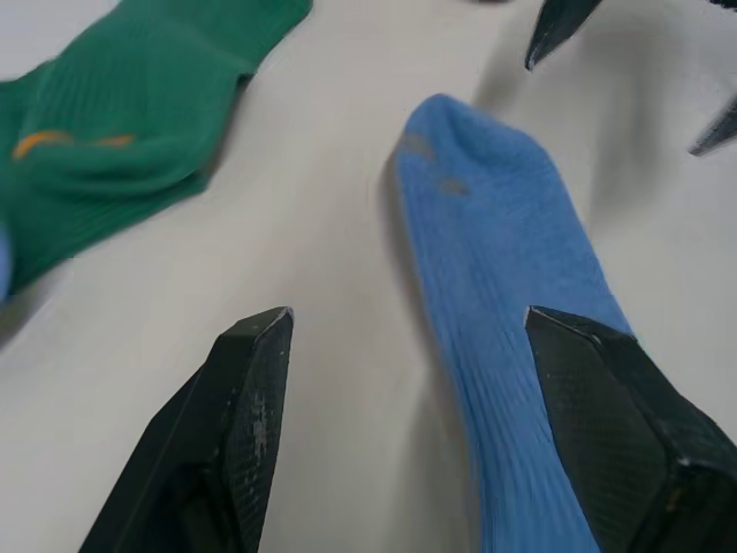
1. depth from camera for the surface at (x=84, y=169)
(in cm) Number only.
17.0
2. I want to know how far the surface at (x=470, y=116) is from the camera. (in cm) Number only.
19.2
3. Depth of the surface at (x=60, y=322) from the viewer? (in cm) Number only.
15.6
4. Which lies at a shorter distance from the camera: the surface at (x=111, y=199) or the surface at (x=237, y=406)?
surface at (x=237, y=406)
5. How far would I have to move to get from the surface at (x=60, y=322) to the surface at (x=470, y=116) in a straight line? (in cm) Number only.
17.6
6. Which has the lower depth value, the surface at (x=161, y=221) or the surface at (x=243, y=362)?
surface at (x=243, y=362)
7. how far apart the surface at (x=243, y=362) and the surface at (x=84, y=169)
(in cm) Number only.
14.4
8. What's the straight distance from the surface at (x=111, y=199) over to the surface at (x=161, y=221)? (in cm) Number only.
2.0
